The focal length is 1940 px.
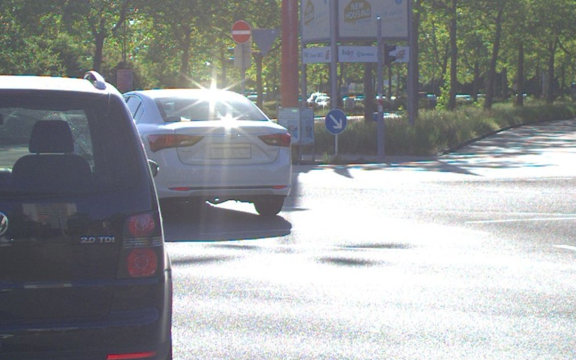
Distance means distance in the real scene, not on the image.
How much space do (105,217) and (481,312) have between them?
550 cm

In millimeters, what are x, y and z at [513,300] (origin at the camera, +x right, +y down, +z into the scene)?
(1603, 848, 13889)

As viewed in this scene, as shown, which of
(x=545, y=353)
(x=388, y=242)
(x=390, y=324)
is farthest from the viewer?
(x=388, y=242)

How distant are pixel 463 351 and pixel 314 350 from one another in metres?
0.88

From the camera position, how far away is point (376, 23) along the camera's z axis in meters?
55.5

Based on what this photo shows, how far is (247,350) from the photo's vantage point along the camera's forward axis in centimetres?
1156

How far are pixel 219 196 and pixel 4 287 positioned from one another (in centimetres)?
1238

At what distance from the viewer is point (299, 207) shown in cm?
2137

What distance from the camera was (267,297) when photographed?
14.3 meters

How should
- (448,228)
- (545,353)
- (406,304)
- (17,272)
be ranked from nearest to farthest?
(17,272) < (545,353) < (406,304) < (448,228)

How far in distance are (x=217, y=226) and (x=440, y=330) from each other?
28.9 ft

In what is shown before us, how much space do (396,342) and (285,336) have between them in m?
0.70

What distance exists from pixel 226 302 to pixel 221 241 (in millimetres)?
5307

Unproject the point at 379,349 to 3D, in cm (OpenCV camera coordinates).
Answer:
(54, 98, 1141)

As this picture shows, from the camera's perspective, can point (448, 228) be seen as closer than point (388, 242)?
No

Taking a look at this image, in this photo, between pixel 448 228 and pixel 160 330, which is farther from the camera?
pixel 448 228

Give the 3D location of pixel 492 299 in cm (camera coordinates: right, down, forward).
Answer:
(147, 85, 1407)

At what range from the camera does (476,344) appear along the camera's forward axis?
11698 millimetres

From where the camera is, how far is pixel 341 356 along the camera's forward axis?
1127cm

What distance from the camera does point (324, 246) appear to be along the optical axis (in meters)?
18.4

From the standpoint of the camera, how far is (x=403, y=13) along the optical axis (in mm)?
56223

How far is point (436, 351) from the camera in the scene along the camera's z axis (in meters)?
11.5

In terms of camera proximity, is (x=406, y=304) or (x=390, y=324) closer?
(x=390, y=324)
